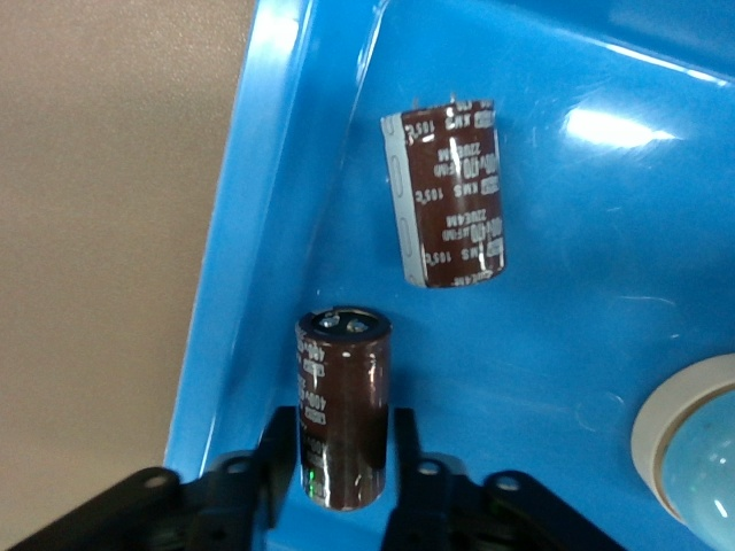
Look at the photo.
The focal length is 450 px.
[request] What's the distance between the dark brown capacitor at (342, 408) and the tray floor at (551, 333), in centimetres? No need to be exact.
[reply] 7 cm
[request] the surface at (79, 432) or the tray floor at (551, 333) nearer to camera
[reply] The tray floor at (551, 333)
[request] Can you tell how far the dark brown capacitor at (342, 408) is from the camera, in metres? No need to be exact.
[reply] 0.13 m
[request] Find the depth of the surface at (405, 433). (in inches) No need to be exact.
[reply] 6 in
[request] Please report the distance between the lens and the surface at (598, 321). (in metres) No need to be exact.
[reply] 0.15 m
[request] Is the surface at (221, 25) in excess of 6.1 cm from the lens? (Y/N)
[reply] Y
